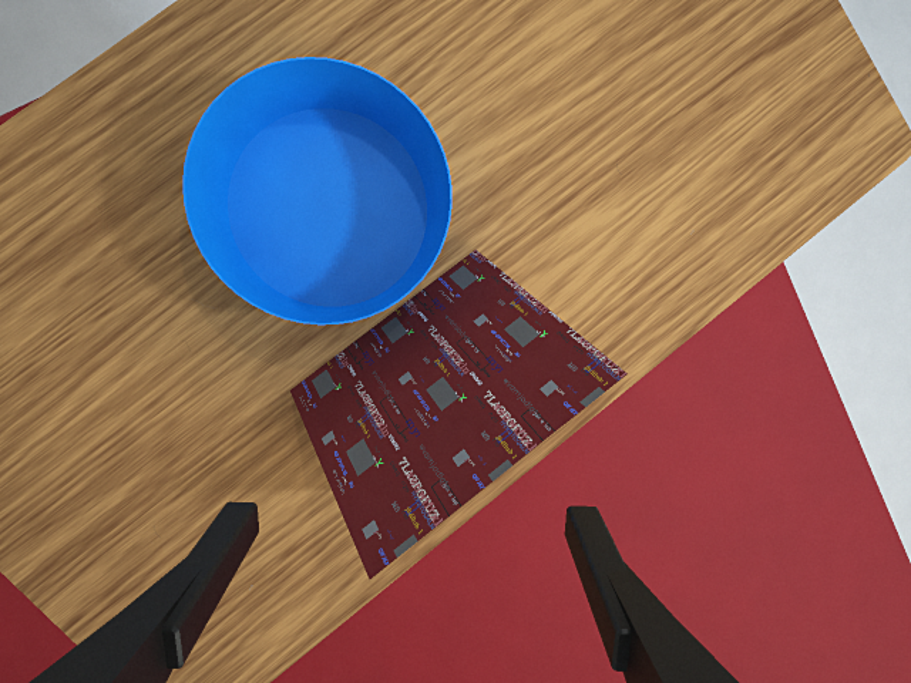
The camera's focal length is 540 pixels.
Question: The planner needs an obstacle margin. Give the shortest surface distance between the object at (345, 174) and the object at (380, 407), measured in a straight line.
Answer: 13 millimeters

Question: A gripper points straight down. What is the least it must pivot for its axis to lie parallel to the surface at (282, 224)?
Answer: 90 deg

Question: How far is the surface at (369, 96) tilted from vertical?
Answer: 8 deg

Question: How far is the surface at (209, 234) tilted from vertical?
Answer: 8 deg

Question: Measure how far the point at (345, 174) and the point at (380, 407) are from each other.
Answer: 142 millimeters

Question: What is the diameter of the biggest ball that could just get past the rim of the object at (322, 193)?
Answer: 131 millimeters

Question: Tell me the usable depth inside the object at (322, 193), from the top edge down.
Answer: 51 millimeters

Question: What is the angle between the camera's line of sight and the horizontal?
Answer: 80 deg

